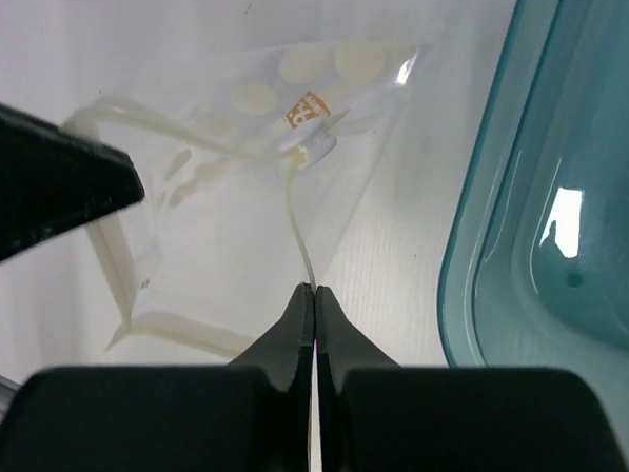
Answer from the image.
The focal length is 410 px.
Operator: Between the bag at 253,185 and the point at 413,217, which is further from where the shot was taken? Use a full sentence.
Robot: Given the point at 413,217 and the bag at 253,185, the farther one from the lens is the bag at 253,185.
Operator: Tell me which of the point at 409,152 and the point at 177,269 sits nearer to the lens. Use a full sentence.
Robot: The nearer to the camera, of the point at 409,152 and the point at 177,269, is the point at 409,152.
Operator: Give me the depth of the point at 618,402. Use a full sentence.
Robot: The estimated depth of the point at 618,402 from the camera is 22.1 cm.
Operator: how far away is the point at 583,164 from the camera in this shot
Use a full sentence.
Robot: In this image, the depth of the point at 583,164 is roughly 21.0 cm.
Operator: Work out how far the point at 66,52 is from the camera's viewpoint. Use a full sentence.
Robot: From the viewpoint of this photo, the point at 66,52 is 36.8 cm away.
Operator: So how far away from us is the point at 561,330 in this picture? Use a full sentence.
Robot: The point at 561,330 has a depth from the camera of 22.8 cm.
